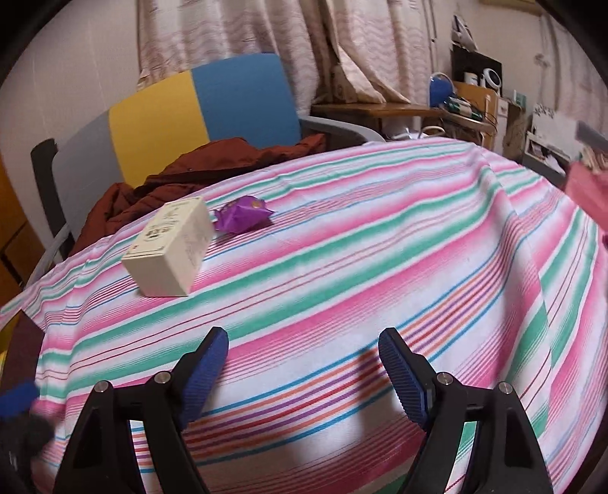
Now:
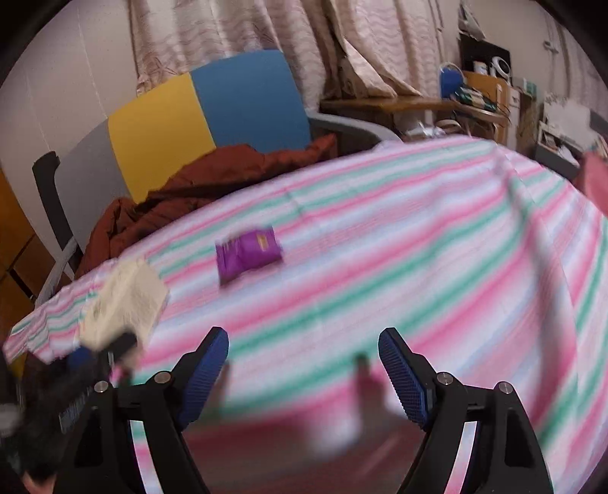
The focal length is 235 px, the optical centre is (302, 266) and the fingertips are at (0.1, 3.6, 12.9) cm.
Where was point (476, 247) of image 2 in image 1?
[443, 217]
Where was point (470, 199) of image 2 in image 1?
[441, 183]
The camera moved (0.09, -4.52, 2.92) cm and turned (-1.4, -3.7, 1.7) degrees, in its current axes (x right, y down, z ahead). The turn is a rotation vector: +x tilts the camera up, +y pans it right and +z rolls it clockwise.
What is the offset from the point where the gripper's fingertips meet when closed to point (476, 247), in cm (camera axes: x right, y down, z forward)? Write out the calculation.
In image 1: (443, 217)
Lens distortion: too large to triangulate
Estimated depth ≈ 17.5 cm
Right of the camera ≈ 16.4 cm
Down from the camera ≈ -1.7 cm
From the fingertips = (right, down, depth) − fingertips = (16.4, -1.7, 17.5) − (0.1, 3.6, 12.9) = (16.3, -5.3, 4.6) cm
Between the fingers? no
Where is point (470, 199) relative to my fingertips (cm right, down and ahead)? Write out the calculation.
In image 1: (441, 183)
Lens distortion: too large to triangulate
Estimated depth ≈ 22.6 cm
Right of the camera ≈ 20.8 cm
Down from the camera ≈ -8.3 cm
From the fingertips = (right, down, depth) − fingertips = (20.8, -8.3, 22.6) − (0.1, 3.6, 12.9) = (20.7, -11.9, 9.7) cm
Between the fingers? no
